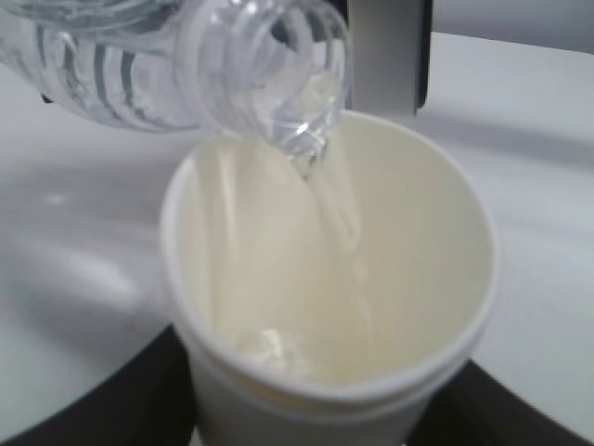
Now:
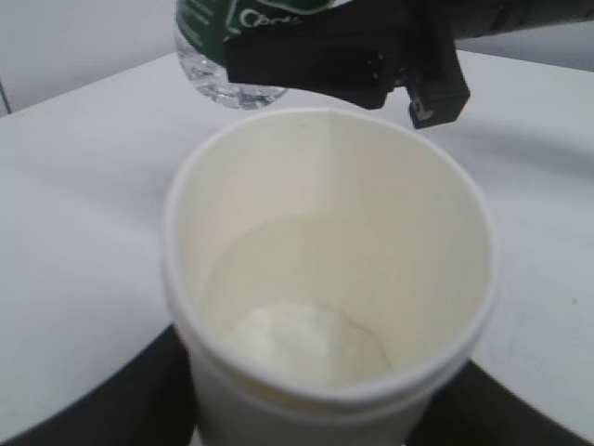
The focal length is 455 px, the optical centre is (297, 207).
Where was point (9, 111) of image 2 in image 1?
out of view
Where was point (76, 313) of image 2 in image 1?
out of view
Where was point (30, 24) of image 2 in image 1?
out of view
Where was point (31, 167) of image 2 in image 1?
out of view
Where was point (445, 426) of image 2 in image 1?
on the gripper
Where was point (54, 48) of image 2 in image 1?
out of view
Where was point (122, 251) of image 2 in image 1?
out of view
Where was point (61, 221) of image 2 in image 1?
out of view
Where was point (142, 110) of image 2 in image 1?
out of view
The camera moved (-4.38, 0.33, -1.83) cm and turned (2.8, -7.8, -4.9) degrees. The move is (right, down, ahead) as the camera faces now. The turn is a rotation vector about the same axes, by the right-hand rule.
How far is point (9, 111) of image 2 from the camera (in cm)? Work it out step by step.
Match in image 1: out of view, so can't triangulate
Estimated depth ≈ 40.4 cm
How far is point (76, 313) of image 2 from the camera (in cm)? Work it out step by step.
Match in image 1: out of view, so can't triangulate
Estimated depth ≈ 21.1 cm
